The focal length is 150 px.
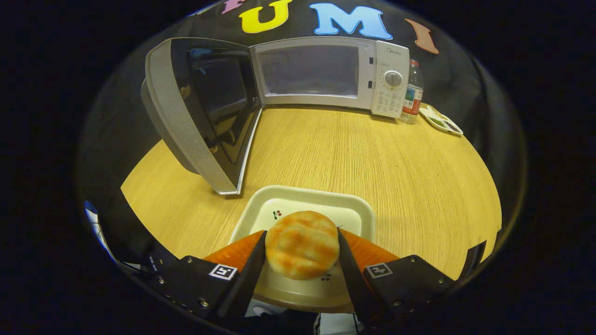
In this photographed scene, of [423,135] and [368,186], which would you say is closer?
[368,186]

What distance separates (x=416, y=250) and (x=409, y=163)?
169 mm

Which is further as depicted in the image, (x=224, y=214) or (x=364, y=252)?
(x=224, y=214)

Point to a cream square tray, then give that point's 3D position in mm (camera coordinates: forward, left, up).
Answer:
[358,211], at (169, -68, -53)

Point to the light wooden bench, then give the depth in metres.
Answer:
(419, 176), 0.196 metres

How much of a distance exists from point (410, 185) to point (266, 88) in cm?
44.1

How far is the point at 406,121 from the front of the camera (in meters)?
0.31

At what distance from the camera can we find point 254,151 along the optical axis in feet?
0.92

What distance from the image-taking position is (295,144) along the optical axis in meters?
0.28

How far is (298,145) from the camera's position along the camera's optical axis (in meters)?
0.28

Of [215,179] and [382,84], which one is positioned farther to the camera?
[382,84]

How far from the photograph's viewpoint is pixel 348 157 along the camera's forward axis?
0.24 meters

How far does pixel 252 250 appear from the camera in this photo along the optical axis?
0.10m

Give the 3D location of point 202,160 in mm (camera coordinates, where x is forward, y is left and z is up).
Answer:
(134, 103, 15)

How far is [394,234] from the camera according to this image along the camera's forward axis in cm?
14.5

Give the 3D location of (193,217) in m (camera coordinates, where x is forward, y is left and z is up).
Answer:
(0.185, 0.171, -0.079)

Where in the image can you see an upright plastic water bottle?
(413, 93)

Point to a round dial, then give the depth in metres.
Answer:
(394,78), 0.215 metres

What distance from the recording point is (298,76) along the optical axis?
0.33 metres

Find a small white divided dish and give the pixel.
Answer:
[442,122]

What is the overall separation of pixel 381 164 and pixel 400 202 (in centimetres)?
8.1

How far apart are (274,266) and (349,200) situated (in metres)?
0.12

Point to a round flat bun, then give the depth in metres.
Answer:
(301, 251), 0.101 metres
